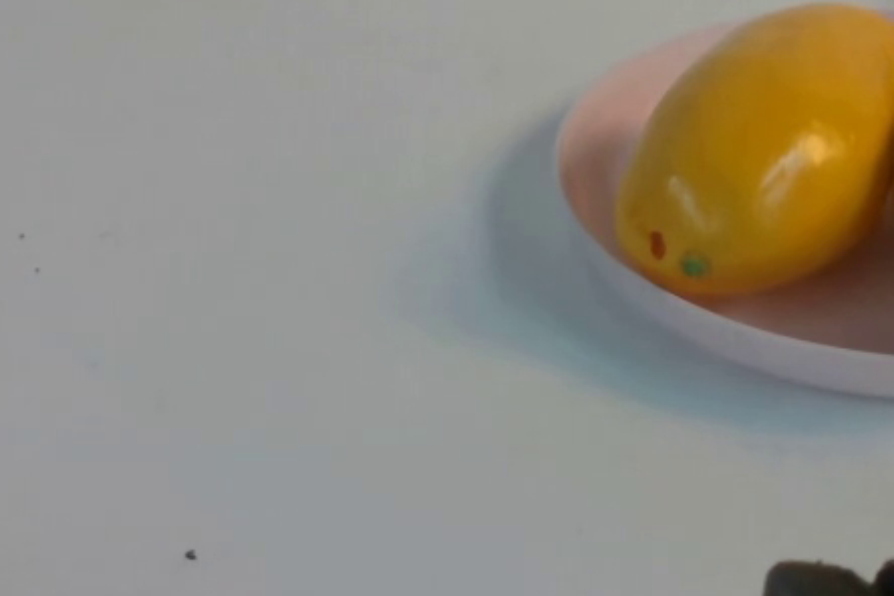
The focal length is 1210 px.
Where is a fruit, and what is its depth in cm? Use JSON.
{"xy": [760, 170], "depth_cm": 29.6}
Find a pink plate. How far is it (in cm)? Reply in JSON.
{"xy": [862, 329], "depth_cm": 31.9}
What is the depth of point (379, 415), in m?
0.322
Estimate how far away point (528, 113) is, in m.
0.426
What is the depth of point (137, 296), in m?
0.374
